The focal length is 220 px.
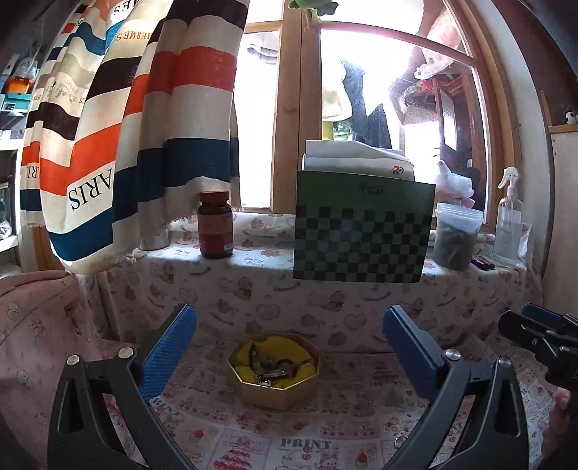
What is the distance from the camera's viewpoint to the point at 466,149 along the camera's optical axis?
82.8cm

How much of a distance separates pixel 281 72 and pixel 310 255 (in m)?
0.40

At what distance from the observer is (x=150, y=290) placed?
0.34 m

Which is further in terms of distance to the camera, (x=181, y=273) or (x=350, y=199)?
(x=181, y=273)

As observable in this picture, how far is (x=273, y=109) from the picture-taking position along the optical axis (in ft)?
1.37

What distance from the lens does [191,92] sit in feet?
0.73

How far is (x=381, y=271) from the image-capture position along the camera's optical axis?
0.861 ft

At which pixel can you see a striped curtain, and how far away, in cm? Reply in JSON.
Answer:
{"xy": [145, 119], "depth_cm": 20.4}

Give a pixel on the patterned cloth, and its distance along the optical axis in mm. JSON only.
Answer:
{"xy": [325, 427], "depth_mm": 184}

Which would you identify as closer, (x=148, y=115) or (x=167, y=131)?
(x=148, y=115)

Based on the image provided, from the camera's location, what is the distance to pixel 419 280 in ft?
0.93

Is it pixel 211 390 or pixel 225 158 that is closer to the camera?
pixel 211 390

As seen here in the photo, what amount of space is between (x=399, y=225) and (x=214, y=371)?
0.32 meters

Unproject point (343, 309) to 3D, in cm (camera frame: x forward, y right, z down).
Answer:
(30.8, 8.1, 10.0)

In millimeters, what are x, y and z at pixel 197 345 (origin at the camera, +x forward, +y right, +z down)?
(348, -164, 188)

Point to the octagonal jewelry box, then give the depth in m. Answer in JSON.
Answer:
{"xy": [275, 376], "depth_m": 0.232}

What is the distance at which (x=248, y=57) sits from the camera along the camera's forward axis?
1.396ft

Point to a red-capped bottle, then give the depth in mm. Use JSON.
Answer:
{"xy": [216, 226], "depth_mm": 319}

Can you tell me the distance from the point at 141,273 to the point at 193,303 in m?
0.12

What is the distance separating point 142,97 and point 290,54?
1.126ft

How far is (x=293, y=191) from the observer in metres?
0.43
